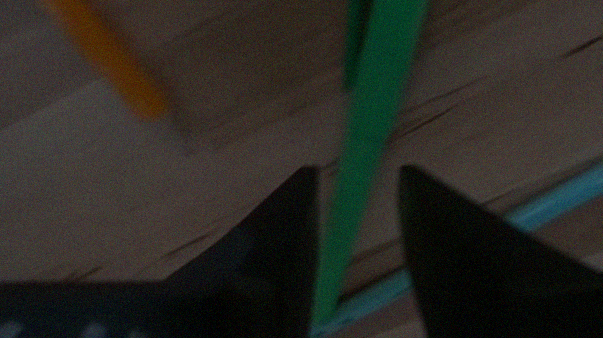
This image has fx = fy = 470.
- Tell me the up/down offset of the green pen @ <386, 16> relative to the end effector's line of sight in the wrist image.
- 3.8 centimetres up
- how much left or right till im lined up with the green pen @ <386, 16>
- 0.4 centimetres to the right
